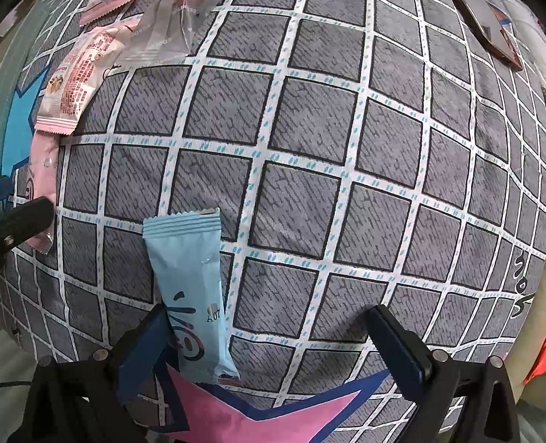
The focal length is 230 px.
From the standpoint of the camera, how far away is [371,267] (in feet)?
0.323

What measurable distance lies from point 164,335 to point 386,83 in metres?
0.157

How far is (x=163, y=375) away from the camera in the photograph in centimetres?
10.1

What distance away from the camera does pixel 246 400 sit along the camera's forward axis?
0.107m

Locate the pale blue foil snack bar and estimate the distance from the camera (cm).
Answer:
(192,294), 9.1 cm

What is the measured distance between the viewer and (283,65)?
0.084 m

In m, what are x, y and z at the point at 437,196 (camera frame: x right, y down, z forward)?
(0.082, -0.014, 0.094)

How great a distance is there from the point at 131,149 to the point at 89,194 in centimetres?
3.4

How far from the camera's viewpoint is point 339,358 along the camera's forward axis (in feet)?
0.345

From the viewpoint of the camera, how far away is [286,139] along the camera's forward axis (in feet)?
0.296

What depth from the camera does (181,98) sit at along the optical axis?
3.37 inches

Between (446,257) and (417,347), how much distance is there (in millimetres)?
62

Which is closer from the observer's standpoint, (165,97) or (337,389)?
(165,97)

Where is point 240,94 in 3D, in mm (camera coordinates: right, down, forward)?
(-13, -54, 87)

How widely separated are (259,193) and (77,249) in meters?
0.105

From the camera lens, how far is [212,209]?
93 millimetres

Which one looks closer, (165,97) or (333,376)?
(165,97)
